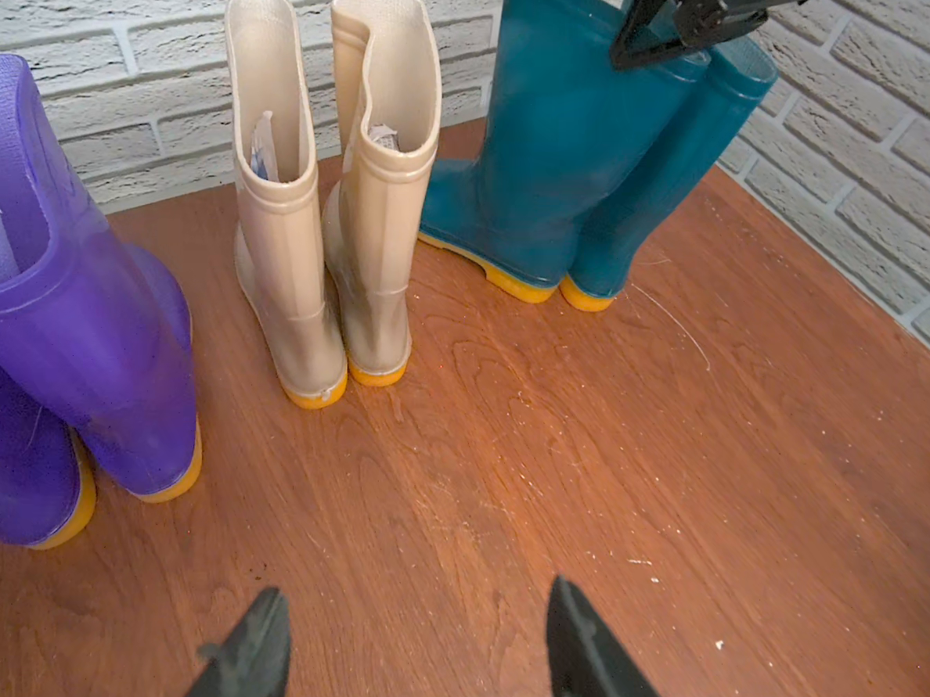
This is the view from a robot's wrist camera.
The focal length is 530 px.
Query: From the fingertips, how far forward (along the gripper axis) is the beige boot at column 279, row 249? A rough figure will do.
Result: 20 cm from the fingertips.
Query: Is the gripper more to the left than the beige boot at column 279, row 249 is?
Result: nope
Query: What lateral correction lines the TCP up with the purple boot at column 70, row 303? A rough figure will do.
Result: Approximately 15 cm left.
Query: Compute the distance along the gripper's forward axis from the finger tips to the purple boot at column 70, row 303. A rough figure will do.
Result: 13 cm along the approach axis.
